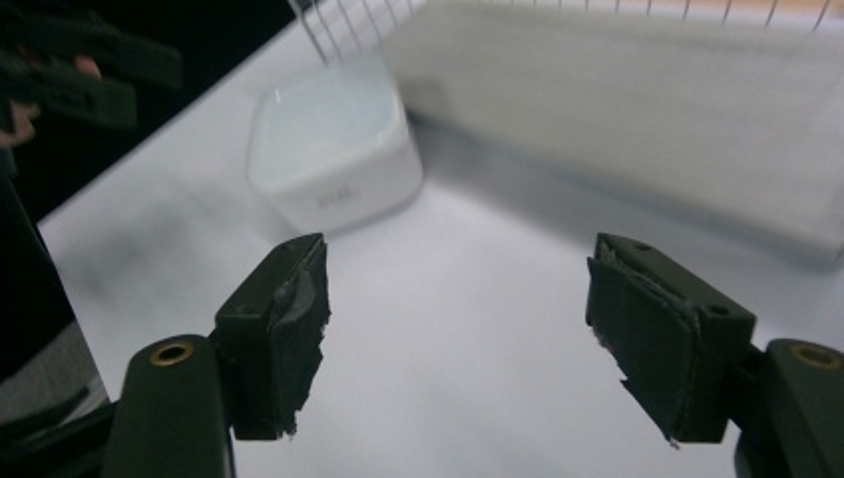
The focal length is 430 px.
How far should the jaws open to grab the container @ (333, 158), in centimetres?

Just about 11.0 cm.

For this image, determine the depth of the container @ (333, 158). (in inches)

The camera is 10.4 in from the container @ (333, 158).

